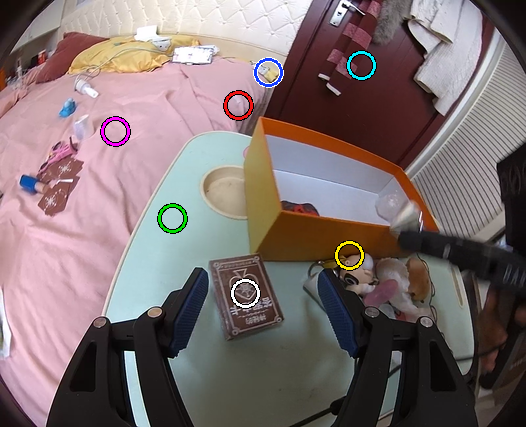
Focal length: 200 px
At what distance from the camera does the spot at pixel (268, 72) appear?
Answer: roughly 665 mm
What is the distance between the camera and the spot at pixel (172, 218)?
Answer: roughly 168 mm
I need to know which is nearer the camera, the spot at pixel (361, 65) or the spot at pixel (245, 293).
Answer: the spot at pixel (245, 293)
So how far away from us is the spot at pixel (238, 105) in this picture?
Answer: roughly 457 mm
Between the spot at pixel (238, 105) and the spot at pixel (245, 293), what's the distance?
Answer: roughly 477 mm
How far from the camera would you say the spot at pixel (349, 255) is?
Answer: roughly 177 mm
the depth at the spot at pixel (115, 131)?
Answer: roughly 277 mm
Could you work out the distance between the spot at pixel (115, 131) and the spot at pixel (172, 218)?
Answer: roughly 274 mm
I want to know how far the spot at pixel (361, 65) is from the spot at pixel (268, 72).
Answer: roughly 396 mm
